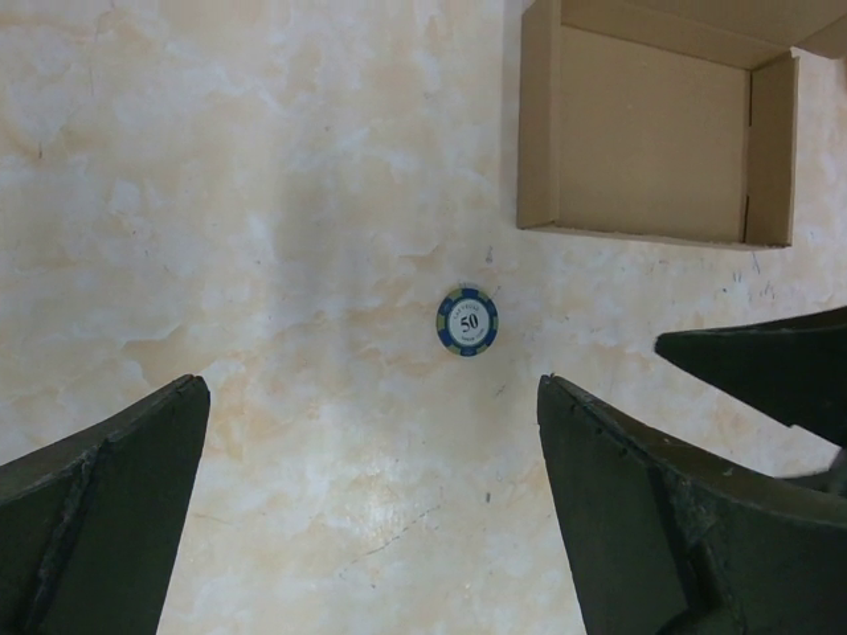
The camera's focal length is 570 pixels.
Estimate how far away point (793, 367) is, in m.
0.22
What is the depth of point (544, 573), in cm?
36.0
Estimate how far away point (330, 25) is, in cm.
30.3
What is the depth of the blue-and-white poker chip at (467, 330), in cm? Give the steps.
Actual size ≈ 3.9 cm
Endpoints: (467, 289), (467, 356)
Apparent size = 356 - 289 = 67 px
Distance = focal length * actual size / apparent size = 570 * 3.9 / 67 = 33.2 cm
